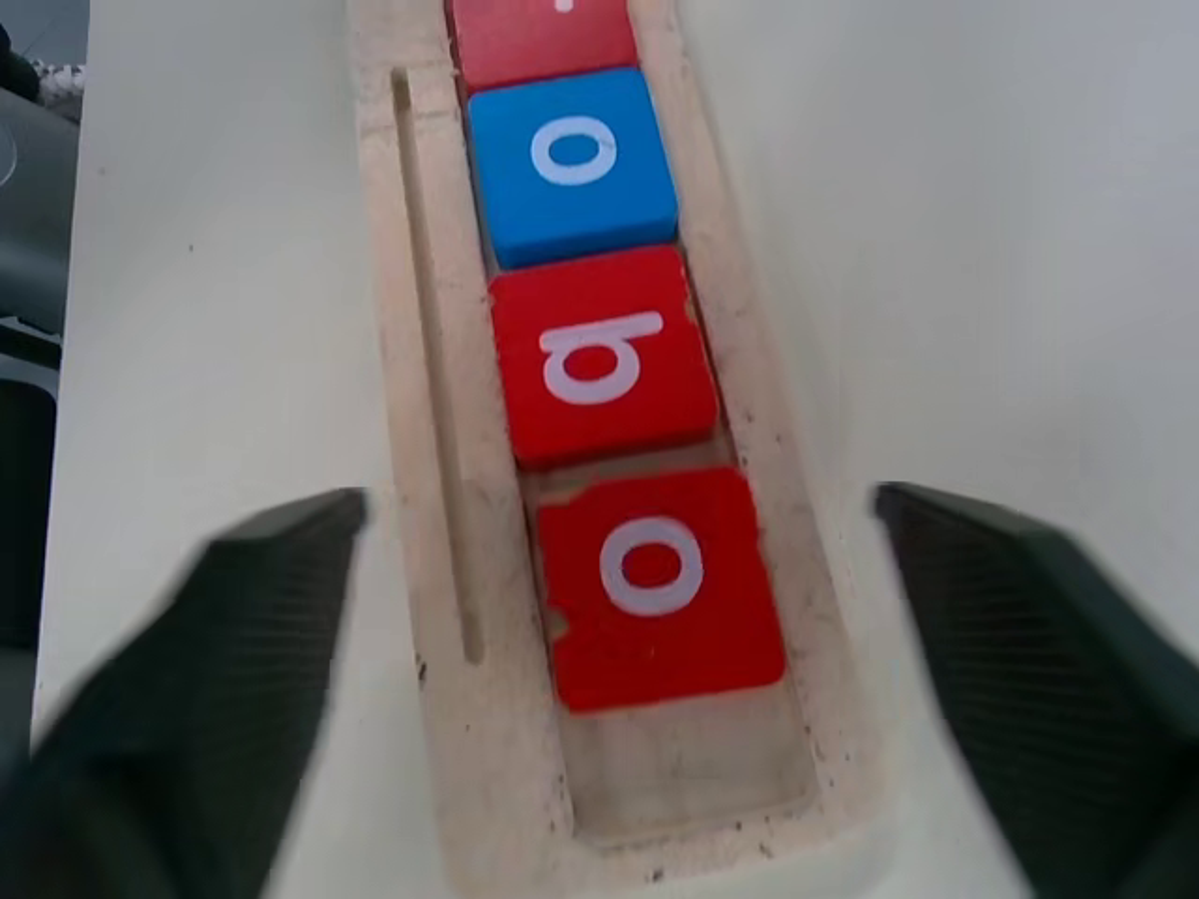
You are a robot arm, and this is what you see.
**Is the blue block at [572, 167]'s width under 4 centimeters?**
yes

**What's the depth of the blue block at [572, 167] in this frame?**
~118 millimeters

